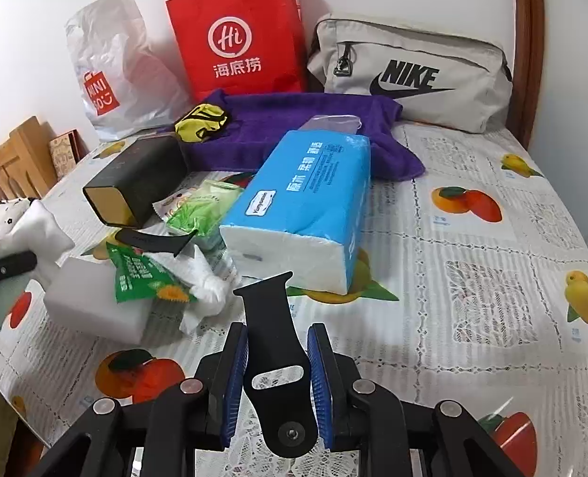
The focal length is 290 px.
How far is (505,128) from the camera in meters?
0.430

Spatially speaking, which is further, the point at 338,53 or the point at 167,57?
the point at 167,57

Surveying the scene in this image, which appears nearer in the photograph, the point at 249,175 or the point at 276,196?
the point at 276,196

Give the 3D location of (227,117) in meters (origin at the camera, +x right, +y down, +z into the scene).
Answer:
(-0.115, -0.218, 0.474)

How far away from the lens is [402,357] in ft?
0.548

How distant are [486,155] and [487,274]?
0.785ft

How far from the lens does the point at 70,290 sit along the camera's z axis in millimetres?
169

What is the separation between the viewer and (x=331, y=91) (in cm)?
46.1

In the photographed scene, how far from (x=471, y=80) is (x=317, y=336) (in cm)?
48.2

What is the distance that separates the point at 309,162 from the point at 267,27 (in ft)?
1.196

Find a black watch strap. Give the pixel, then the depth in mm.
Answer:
(274, 357), 111 mm

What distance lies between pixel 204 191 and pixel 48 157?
3.199ft

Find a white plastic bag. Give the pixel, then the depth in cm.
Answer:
[117,65], 40.1 cm

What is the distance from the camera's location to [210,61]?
18.52 inches

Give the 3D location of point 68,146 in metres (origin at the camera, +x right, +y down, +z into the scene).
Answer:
(-0.758, -0.332, 0.732)

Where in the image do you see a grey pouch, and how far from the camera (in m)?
(413, 75), 0.382 m

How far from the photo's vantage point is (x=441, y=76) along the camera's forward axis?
14.49 inches

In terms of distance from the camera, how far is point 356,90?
438 millimetres

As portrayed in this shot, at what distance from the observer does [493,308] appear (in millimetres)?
181

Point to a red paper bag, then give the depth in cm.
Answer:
(239, 37), 43.0 cm

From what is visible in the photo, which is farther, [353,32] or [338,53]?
[338,53]
